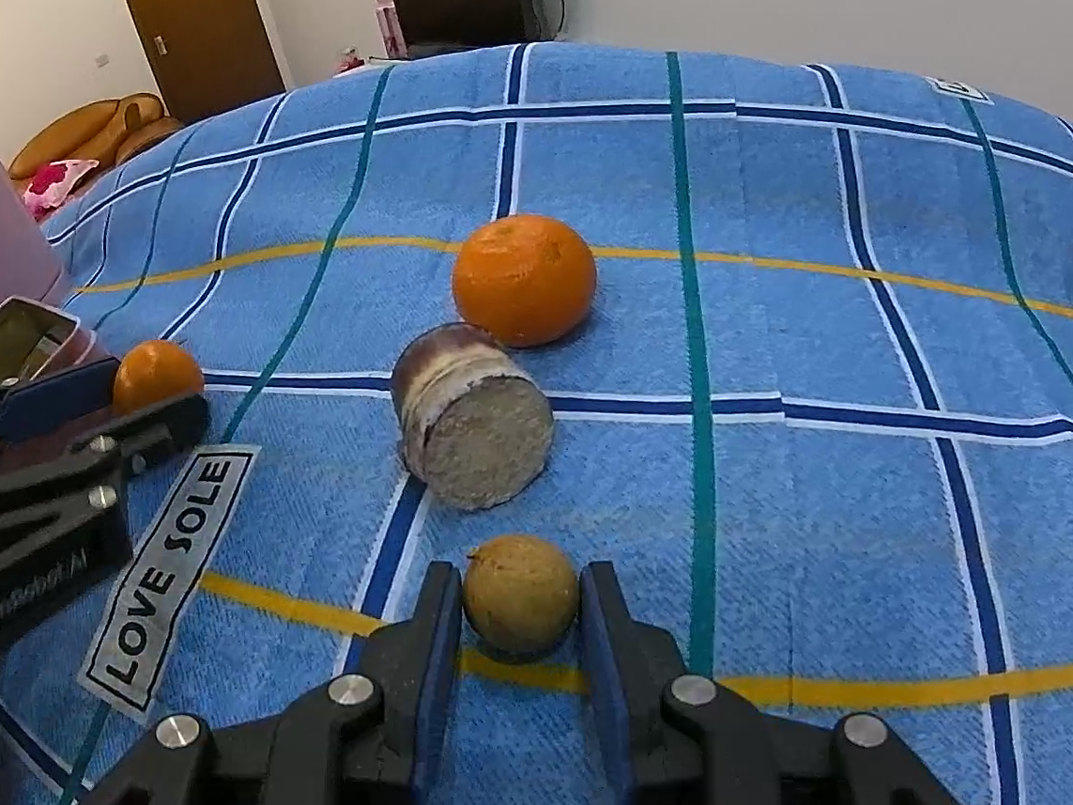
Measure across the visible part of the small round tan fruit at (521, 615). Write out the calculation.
Real size ≈ 2.7 cm
Edges: (521, 534), (521, 662)
Size in the image = 662 - 534 = 128 px
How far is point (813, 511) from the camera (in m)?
0.130
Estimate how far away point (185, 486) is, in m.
0.174
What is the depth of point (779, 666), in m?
0.108
